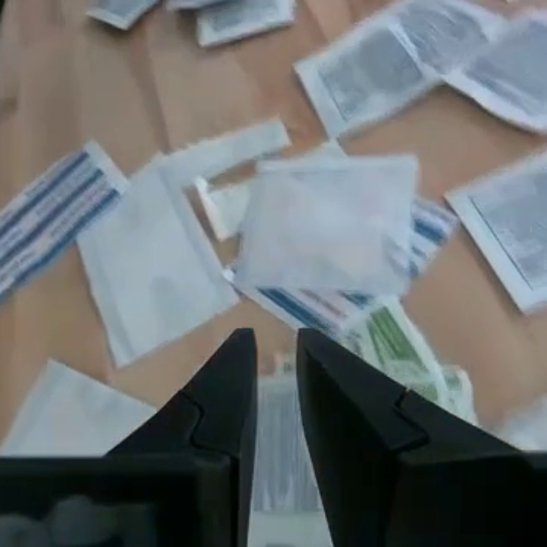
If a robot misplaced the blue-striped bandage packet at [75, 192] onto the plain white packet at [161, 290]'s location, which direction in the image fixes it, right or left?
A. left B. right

A

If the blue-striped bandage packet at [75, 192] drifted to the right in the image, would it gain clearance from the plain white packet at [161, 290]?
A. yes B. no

B

